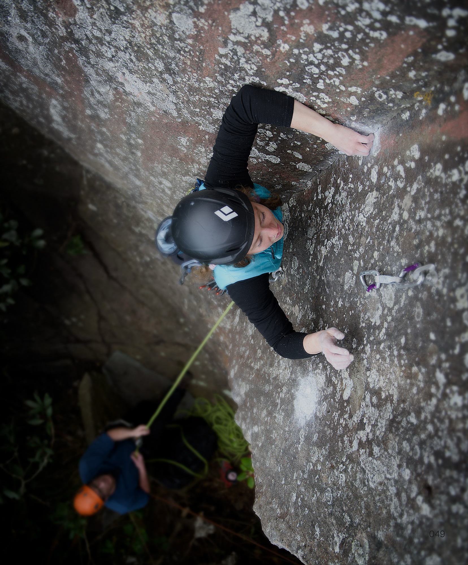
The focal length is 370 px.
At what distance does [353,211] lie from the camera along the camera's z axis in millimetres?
1490

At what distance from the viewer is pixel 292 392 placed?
5.93 feet

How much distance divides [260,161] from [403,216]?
90 centimetres

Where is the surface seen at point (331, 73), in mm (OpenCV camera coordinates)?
(329, -703, 1233)

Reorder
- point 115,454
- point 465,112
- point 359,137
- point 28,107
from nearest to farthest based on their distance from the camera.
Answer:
point 465,112 → point 359,137 → point 28,107 → point 115,454

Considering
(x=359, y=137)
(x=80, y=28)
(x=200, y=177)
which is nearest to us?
(x=359, y=137)

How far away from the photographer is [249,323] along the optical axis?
244cm

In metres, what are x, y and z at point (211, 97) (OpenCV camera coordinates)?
(-0.10, -0.80, 1.58)

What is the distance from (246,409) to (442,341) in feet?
4.94

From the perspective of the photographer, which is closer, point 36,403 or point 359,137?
point 359,137

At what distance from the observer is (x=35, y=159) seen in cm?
356

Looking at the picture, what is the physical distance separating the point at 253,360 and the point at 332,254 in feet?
3.23

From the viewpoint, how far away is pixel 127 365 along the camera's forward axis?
443cm

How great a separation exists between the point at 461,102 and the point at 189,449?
366cm

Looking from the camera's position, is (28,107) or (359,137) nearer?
(359,137)

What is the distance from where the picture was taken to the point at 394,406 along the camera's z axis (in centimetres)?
115

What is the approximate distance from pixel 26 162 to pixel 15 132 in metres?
0.28

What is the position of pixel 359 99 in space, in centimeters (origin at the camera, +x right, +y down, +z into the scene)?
(44, -64, 127)

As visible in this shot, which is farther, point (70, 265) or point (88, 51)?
point (70, 265)

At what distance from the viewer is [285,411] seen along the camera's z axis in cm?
183

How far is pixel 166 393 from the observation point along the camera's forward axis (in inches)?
169

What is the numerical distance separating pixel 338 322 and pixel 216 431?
9.25ft

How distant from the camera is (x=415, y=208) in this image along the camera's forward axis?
1.15m
